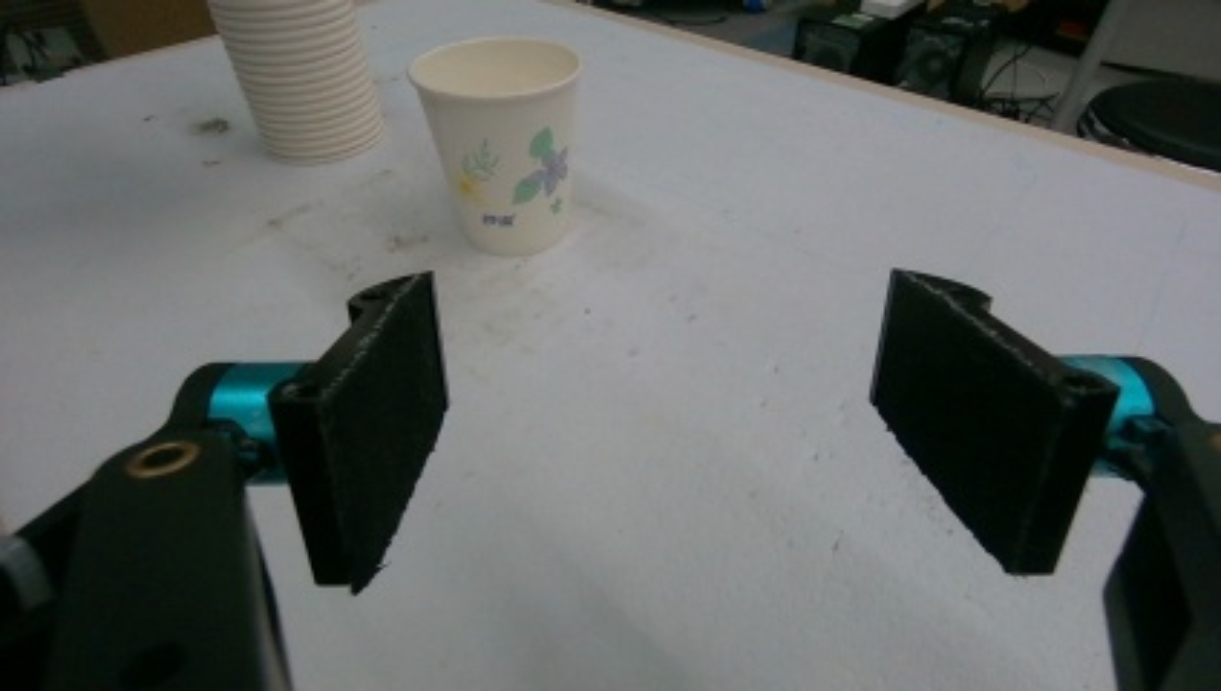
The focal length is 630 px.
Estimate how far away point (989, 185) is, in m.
0.34
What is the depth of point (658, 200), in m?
0.33
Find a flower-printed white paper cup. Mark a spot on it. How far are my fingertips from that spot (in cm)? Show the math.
Where the fingertips would meet: at (659, 381), depth ≈ 11.2 cm
Flower-printed white paper cup: at (505, 139), depth ≈ 25.3 cm
Ahead = object depth - fingertip depth = 25.3 - 11.2 = 14.1 cm
Right of the fingertips ≈ -5.1 cm
Down from the fingertips ≈ -9.0 cm
Distance = √(ahead² + right² + down²) = √(14.1² + (-5.1)² + (-9.0)²) = 17.5 cm
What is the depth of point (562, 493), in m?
0.20
